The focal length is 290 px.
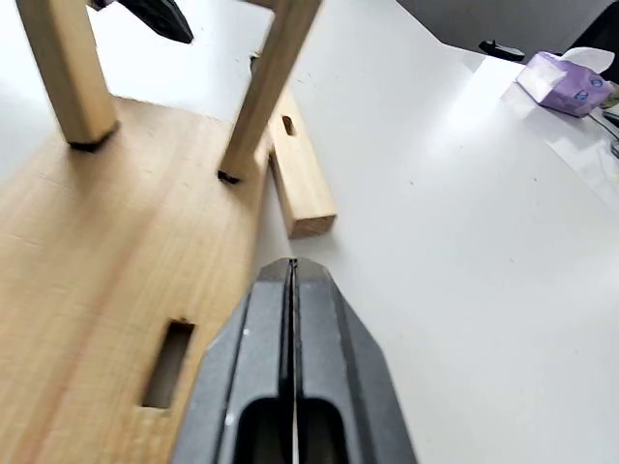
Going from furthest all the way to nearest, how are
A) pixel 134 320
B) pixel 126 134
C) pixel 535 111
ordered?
pixel 535 111
pixel 126 134
pixel 134 320

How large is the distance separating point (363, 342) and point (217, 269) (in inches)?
4.11

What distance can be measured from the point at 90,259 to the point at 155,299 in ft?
0.120

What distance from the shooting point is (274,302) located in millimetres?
72

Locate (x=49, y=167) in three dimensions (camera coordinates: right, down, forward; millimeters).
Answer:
(-140, -45, 162)

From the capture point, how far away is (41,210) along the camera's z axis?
146mm

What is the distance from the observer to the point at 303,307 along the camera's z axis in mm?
70

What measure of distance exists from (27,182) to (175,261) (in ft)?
0.300

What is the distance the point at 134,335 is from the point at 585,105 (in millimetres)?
759

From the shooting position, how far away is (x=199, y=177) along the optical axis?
0.186 meters

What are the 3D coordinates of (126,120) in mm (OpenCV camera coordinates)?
(-119, -87, 200)

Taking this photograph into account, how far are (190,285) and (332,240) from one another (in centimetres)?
10.6

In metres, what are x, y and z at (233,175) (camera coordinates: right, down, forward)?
(-0.044, -0.047, 0.188)

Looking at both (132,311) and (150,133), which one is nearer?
(132,311)

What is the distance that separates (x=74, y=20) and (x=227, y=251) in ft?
0.436

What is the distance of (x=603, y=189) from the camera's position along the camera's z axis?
385 millimetres

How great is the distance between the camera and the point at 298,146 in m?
0.232

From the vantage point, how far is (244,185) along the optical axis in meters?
0.191

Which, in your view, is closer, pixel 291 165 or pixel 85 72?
pixel 85 72

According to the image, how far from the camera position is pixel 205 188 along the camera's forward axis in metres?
0.181

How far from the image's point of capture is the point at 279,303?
0.072 m

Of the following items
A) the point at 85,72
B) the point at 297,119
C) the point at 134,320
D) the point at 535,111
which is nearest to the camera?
the point at 134,320

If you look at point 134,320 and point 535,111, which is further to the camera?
point 535,111
